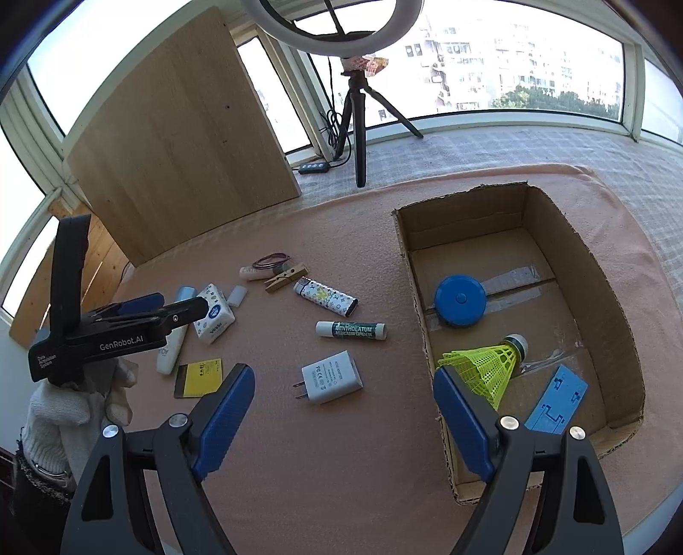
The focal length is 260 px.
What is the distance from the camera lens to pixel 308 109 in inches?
15.35

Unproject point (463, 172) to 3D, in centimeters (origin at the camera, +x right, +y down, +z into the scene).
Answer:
(18.3, -18.8, 33.9)

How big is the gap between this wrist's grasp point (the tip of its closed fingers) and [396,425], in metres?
0.114

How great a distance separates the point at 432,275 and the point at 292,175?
0.307 metres

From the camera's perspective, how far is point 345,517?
16.8 centimetres

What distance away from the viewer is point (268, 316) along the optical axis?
31.5 centimetres

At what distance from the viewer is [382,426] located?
20.7 cm

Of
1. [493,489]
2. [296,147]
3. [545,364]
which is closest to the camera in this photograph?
[493,489]

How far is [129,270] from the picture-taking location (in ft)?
1.968

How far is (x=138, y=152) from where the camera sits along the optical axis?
0.354 m

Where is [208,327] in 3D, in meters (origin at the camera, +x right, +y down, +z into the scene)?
(-0.171, 0.040, 0.304)

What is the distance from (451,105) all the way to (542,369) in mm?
533

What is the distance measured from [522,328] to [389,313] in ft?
0.446

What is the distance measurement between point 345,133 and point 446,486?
0.530 metres

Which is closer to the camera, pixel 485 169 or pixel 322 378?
pixel 322 378

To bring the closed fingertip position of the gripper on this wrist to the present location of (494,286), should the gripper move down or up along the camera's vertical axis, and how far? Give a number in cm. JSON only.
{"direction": "up", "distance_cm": 4.6}

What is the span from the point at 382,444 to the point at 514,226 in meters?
0.273

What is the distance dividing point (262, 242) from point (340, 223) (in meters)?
0.132

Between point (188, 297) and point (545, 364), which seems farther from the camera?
point (188, 297)

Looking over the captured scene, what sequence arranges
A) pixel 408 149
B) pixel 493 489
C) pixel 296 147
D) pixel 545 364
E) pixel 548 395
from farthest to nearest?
pixel 296 147, pixel 408 149, pixel 545 364, pixel 548 395, pixel 493 489

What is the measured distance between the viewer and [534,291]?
0.702 feet

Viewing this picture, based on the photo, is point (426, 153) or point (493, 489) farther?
point (426, 153)

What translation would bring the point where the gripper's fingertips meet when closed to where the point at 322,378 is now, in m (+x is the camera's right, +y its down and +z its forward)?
(-0.019, 0.036, 0.096)

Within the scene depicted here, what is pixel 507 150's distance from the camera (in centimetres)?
35.4

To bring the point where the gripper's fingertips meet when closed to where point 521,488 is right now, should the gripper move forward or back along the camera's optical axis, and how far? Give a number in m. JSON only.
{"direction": "back", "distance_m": 0.088}

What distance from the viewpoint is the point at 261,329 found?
0.308 m

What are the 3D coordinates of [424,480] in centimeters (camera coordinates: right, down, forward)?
(6.7, 15.0, 16.9)
